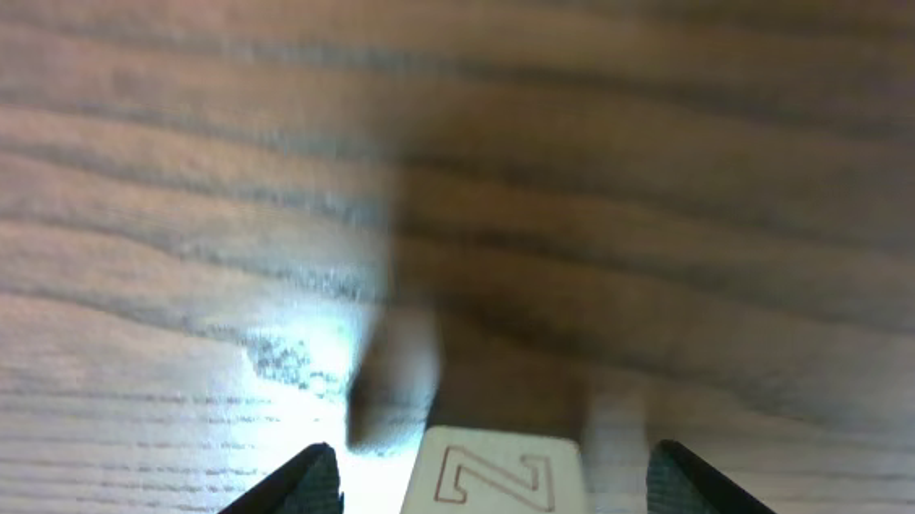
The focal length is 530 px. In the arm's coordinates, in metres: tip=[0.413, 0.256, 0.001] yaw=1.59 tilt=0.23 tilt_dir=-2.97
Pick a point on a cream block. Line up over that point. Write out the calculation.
Cream block: pixel (495, 503)
Going straight down, the gripper lands at: (485, 482)
Gap right in the picture: about 0.002 m
Gap up in the picture: about 0.005 m (as if seen from straight overhead; perspective puts the point's pixel below the landing spot)
Picture right, in the arm's axes = (cos(yaw), sin(yaw)) = (cos(1.59), sin(1.59)) = (-0.019, 1.000)
Picture up, in the arm's axes = (-sin(yaw), cos(yaw)) = (-1.000, -0.019)
Move = gap right * picture right + gap up * picture up = 0.002 * (-0.019, 1.000) + 0.005 * (-1.000, -0.019) = (-0.005, 0.002) m
Target = tip + move = (0.413, 0.256) + (-0.005, 0.002) = (0.408, 0.258) m
Distance to move = sqrt((-0.005)^2 + 0.002^2) = 0.005 m
Lined up already (within 0.02 m)? 0.005 < 0.02, so yes
